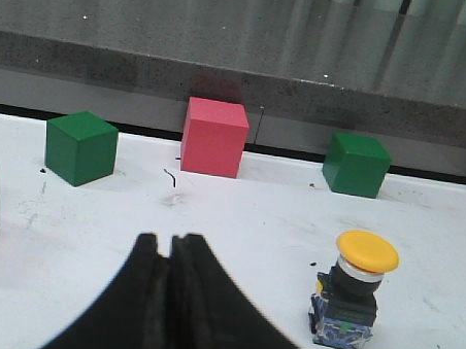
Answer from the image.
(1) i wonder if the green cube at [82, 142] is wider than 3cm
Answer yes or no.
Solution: Yes.
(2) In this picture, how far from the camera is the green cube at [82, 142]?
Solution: 44.6cm.
